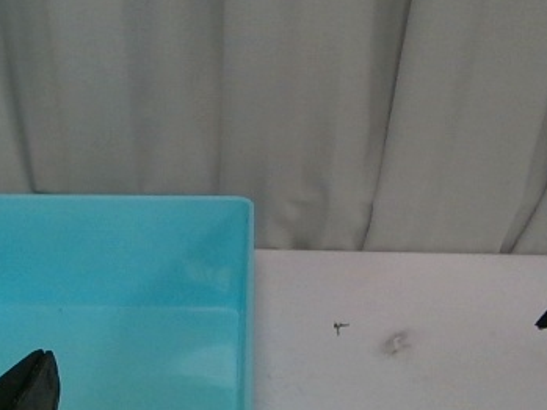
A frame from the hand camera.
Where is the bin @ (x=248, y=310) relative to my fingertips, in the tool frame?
0.6 cm to the left / 16.5 cm down / 22.4 cm forward.
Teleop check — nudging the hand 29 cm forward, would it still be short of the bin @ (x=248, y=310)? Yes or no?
No.
